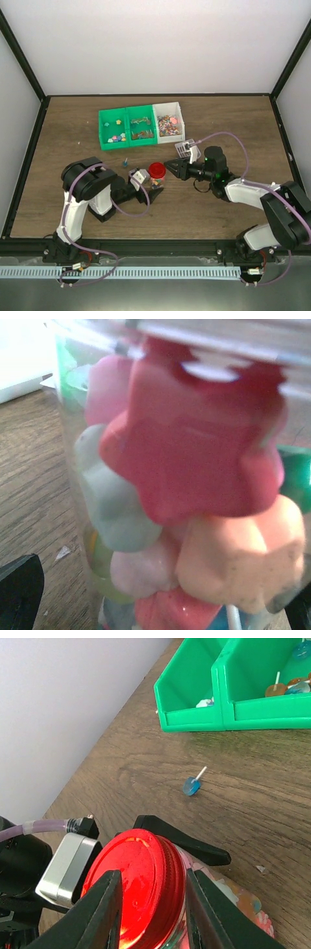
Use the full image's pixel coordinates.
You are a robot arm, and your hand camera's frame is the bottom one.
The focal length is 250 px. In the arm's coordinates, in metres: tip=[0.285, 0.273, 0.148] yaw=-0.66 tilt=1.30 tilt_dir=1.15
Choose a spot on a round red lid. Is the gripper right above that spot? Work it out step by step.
Round red lid: at (137, 875)
Where the gripper would land: (180, 899)
Gap right in the picture ≈ -0.019 m
Gap up in the picture ≈ 0.015 m
Picture right, in the arm's axes = (cos(yaw), sin(yaw)) = (cos(-0.66), sin(-0.66)) = (0.790, -0.613)
Picture up, in the arm's axes = (-sin(yaw), cos(yaw)) = (0.613, 0.790)
Move = gap right * picture right + gap up * picture up = -0.019 * (0.790, -0.613) + 0.015 * (0.613, 0.790) = (-0.006, 0.023) m
Target = tip + move = (0.285, 0.273) + (-0.006, 0.023) = (0.279, 0.296) m
Length of the move = sqrt((-0.006)^2 + 0.023^2) = 0.024 m
Lined up (within 0.02 m)? 0.024 >= 0.02, so no
